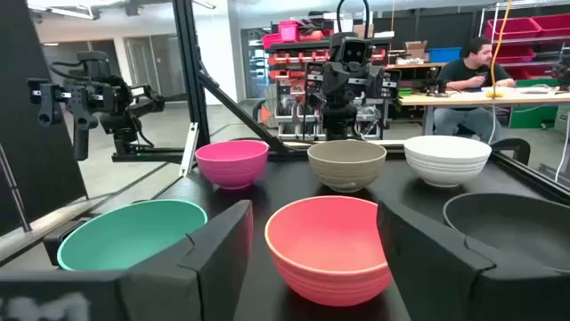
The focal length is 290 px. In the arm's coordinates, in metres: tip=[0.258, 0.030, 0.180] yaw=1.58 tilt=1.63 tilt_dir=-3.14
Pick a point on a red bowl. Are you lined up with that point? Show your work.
Red bowl: pixel (329, 245)
Where the gripper would land if lowered straight down: below the picture
Offset right in the picture: about 0.035 m
Offset up in the picture: about 0.215 m
Picture right, in the arm's axes = (cos(yaw), sin(yaw)) = (cos(1.58), sin(1.58)) = (-0.009, 1.000)
Picture up, in the arm's axes = (-sin(yaw), cos(yaw)) = (-1.000, -0.009)
Move = offset right * picture right + offset up * picture up = 0.035 * (-0.009, 1.000) + 0.215 * (-1.000, -0.009) = (-0.215, 0.033) m
Goal = tip + move = (0.258, 0.030) + (-0.215, 0.033) = (0.043, 0.063) m
Length of the move = sqrt((-0.215)^2 + 0.033^2) = 0.218 m
Lined up (within 0.02 m)? 0.218 >= 0.02, so no
